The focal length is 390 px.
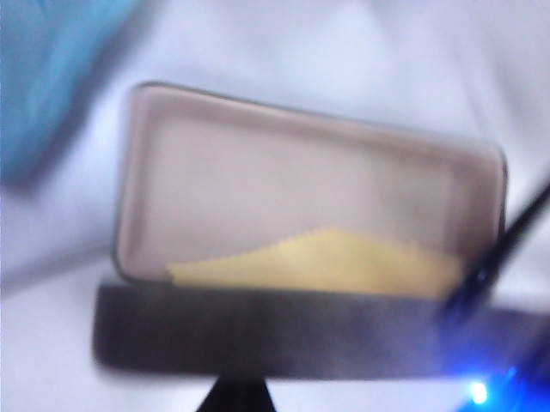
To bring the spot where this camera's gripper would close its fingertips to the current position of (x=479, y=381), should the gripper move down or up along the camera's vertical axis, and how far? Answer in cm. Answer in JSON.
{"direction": "down", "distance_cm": 4.7}

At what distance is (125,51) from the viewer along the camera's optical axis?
0.139 meters

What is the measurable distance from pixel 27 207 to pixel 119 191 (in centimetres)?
2.9

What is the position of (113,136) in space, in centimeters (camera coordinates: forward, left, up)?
(13.9, 6.0, 2.5)

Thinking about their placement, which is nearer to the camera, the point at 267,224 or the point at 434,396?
the point at 267,224

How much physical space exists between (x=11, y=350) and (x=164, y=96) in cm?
10.3

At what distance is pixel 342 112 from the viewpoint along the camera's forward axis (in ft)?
0.545

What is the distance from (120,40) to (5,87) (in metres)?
0.049

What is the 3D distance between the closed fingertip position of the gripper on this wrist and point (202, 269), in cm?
5.6

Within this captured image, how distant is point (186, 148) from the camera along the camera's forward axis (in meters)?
0.145

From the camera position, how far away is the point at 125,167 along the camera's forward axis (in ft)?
0.462

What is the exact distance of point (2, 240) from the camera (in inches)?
5.13

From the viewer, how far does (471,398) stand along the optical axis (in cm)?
19.2

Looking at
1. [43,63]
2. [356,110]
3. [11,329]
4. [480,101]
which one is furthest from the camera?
[480,101]

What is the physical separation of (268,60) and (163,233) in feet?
0.258

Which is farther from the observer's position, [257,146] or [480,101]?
[480,101]

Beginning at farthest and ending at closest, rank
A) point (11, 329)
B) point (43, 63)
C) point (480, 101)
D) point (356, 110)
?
point (480, 101)
point (356, 110)
point (11, 329)
point (43, 63)

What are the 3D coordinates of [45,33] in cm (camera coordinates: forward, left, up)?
(10.2, 6.2, 4.6)

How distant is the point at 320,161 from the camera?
6.37 inches

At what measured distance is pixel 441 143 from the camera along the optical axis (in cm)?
18.3

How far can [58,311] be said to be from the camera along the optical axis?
0.448 feet

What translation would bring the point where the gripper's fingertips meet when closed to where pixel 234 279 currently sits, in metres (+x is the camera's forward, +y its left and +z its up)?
(0.050, 0.009, 0.011)

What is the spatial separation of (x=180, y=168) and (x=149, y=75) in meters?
0.035

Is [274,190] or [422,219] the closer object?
[274,190]

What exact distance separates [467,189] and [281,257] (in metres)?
0.099

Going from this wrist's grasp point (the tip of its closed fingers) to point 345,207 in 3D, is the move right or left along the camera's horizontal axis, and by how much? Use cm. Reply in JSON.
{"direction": "right", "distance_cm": 3.6}

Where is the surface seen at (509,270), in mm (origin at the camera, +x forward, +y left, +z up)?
(197, -114, -32)
